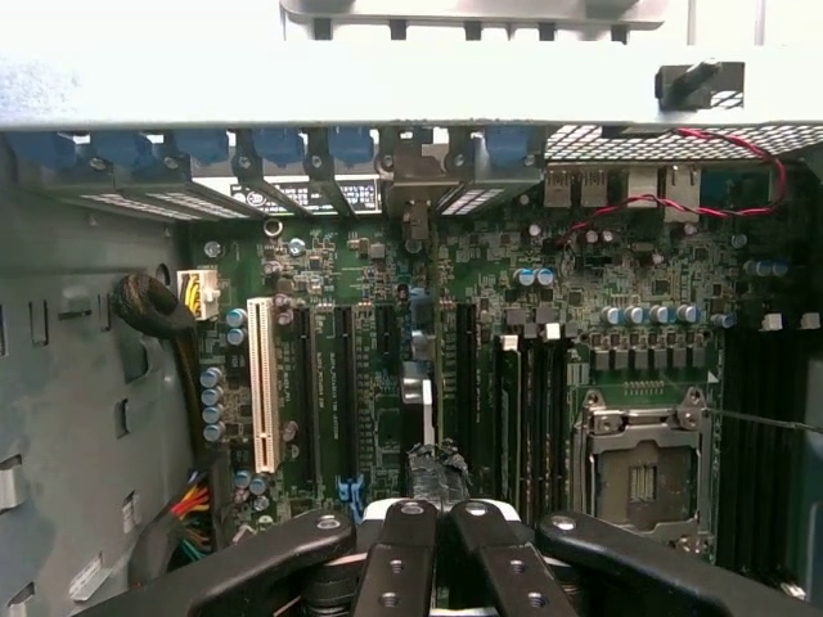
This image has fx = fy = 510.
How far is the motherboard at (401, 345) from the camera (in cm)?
26.7
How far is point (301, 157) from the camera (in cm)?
13.9
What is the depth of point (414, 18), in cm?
26.3
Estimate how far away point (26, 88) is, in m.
0.101
